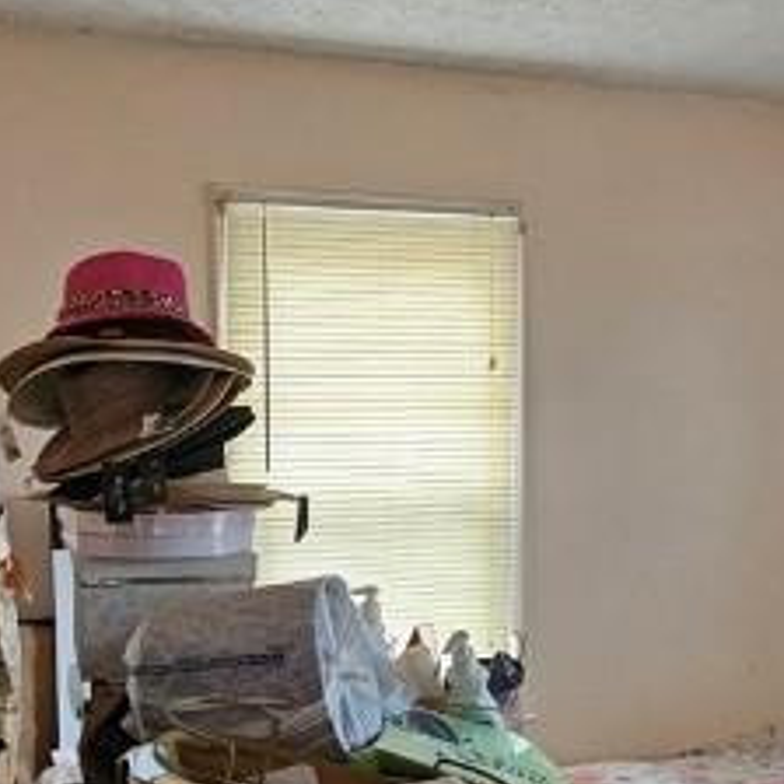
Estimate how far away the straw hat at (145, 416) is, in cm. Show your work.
Edge pixels: (8, 410), (253, 369)
Real size: about 34.2 cm
Size in pixels = sqrt((253 - 8)^2 + (410 - 369)^2) = 248 px
Focal length: about 1050 px
Distance = focal length * real size / size in pixels = 1050 * 34.2 / 248 = 144.8 cm
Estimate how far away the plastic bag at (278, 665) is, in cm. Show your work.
Edge pixels: (125, 665), (393, 665)
Real size: about 28.0 cm
Size in pixels = 393 - 125 = 268 px
Distance = focal length * real size / size in pixels = 1050 * 28.0 / 268 = 109.7 cm
